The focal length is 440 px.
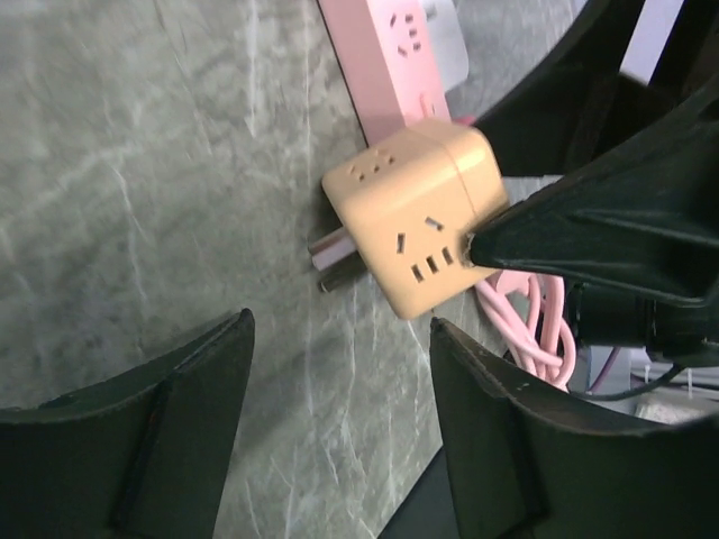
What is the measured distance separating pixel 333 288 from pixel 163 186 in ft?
0.271

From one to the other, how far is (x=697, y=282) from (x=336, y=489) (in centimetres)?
16.3

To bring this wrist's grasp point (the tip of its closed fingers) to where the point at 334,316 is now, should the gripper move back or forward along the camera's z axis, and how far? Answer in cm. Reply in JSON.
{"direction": "forward", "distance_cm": 4.9}

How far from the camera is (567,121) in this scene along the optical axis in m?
0.200

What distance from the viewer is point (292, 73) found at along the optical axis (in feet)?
0.608

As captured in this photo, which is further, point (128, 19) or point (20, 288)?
point (128, 19)

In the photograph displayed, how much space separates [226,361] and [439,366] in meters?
0.060

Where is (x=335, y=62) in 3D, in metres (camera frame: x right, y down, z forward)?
(-0.011, -0.099, 0.206)

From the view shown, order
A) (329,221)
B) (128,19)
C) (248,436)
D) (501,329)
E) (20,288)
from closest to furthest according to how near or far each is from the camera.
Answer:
(20,288) < (128,19) < (248,436) < (329,221) < (501,329)

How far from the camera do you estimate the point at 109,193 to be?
0.129 metres

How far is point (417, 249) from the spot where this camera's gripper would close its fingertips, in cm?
3.8

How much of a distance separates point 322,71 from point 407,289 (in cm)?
11.0

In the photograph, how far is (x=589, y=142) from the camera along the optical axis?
0.676 ft

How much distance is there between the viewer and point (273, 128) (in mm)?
177

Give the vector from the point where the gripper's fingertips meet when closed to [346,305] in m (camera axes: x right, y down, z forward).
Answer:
(0.001, -0.002, 0.056)

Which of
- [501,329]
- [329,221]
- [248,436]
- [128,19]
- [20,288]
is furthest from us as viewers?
[501,329]

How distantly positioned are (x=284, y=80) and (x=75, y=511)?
166 millimetres

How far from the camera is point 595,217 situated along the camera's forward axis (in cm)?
14.4

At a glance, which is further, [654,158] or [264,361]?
[264,361]

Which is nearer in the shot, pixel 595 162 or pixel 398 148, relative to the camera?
pixel 595 162

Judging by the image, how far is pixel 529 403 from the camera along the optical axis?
0.076 m

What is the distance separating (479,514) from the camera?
0.087 metres

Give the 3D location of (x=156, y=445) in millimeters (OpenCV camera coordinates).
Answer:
(-37, 32, 80)

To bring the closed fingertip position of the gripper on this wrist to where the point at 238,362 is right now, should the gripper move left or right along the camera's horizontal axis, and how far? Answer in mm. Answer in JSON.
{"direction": "left", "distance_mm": 30}

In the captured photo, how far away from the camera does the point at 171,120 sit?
0.144 metres

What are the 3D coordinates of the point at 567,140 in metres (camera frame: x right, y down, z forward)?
(0.099, -0.062, 0.206)
